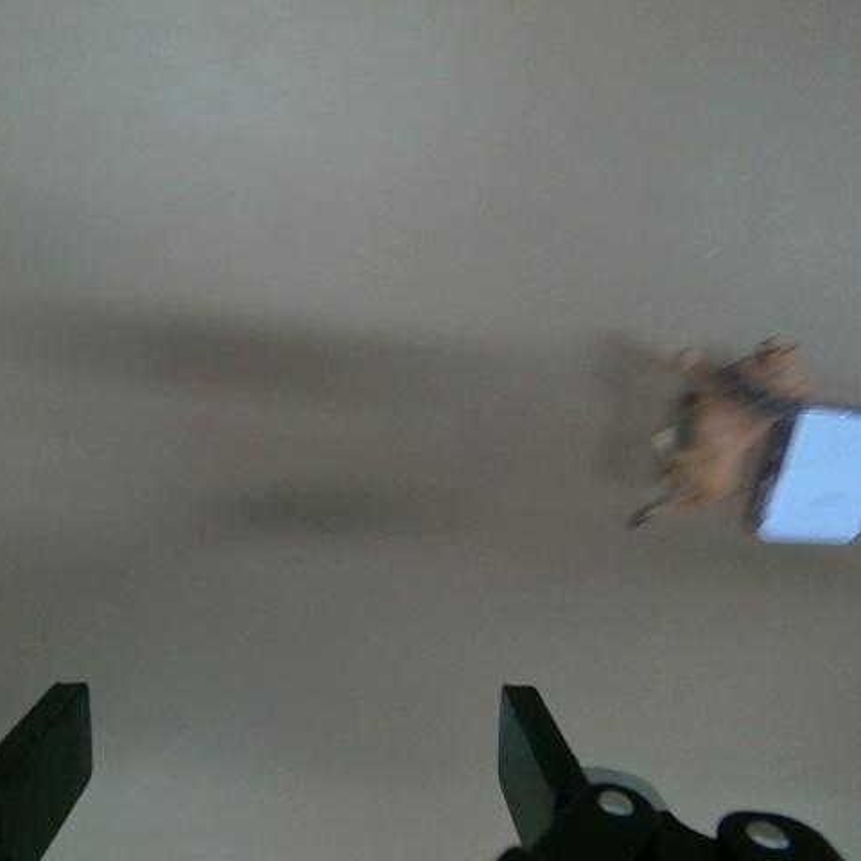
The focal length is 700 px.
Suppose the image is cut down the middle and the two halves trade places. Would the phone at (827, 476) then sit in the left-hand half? yes
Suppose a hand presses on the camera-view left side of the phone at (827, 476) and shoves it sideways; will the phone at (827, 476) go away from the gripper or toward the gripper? away from the gripper
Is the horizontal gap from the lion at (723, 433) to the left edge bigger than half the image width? yes
